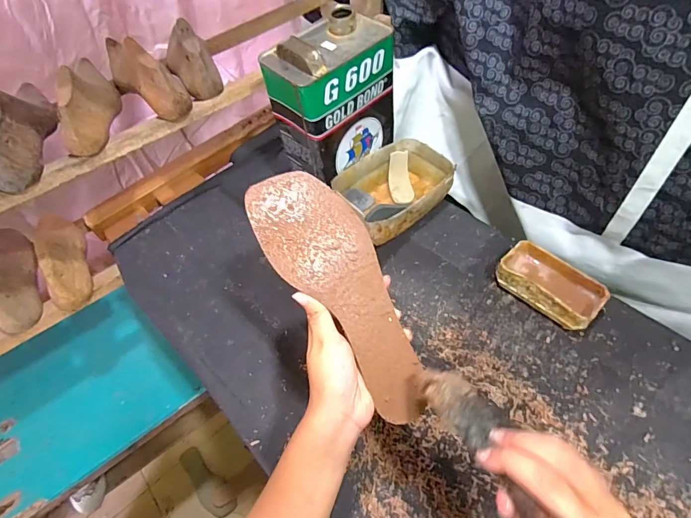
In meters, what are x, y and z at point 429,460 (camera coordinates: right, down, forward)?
(0.092, 0.221, 0.437)

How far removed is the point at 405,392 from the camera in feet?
1.130

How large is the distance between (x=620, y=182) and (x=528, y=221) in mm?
165

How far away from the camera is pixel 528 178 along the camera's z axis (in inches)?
27.07

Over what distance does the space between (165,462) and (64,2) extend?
4.187 ft

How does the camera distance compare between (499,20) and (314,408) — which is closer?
(314,408)

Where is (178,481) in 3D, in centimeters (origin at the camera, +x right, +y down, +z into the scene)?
(-53.7, 71.8, 128.0)

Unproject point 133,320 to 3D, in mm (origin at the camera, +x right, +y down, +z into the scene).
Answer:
(-468, 135, 877)

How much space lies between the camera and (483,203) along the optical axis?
2.892ft

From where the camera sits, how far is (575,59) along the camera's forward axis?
1.786ft

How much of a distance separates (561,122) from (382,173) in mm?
287

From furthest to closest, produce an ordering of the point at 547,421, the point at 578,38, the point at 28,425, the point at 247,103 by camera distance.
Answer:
1. the point at 247,103
2. the point at 28,425
3. the point at 578,38
4. the point at 547,421

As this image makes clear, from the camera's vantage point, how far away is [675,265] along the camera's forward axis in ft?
2.067

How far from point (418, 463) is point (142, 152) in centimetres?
102.6

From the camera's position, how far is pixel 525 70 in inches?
24.43

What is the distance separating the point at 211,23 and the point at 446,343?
997mm

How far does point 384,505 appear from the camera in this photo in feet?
1.353

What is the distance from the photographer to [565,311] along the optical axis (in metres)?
0.489

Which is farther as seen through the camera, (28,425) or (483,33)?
(28,425)

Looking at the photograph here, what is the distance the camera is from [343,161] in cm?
61.2

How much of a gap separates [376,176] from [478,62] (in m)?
0.247

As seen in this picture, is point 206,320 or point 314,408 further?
point 206,320

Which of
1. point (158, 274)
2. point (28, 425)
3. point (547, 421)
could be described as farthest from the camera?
point (28, 425)
